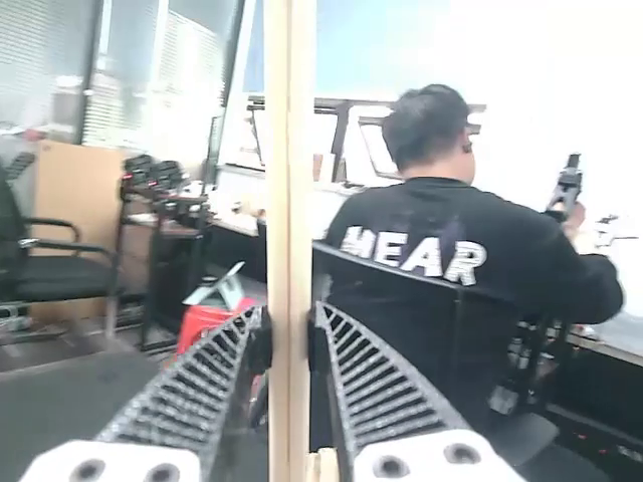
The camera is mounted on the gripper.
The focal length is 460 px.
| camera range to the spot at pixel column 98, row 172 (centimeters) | 160.8 |
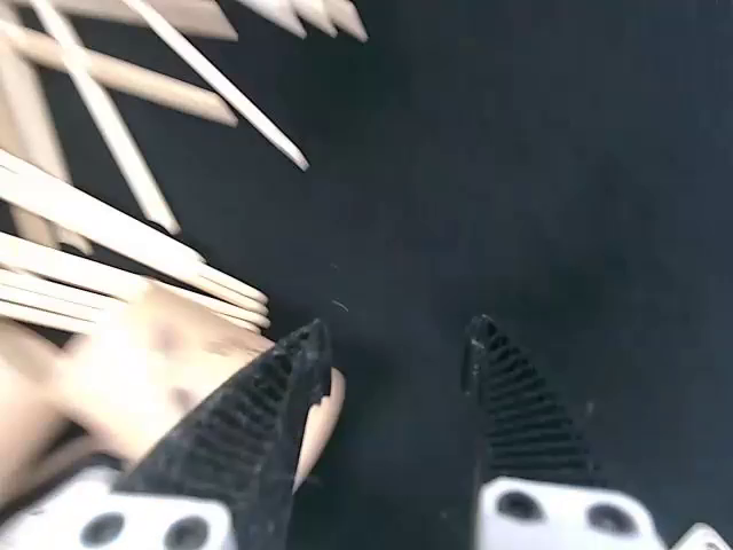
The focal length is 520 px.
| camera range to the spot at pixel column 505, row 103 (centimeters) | 26.4 |
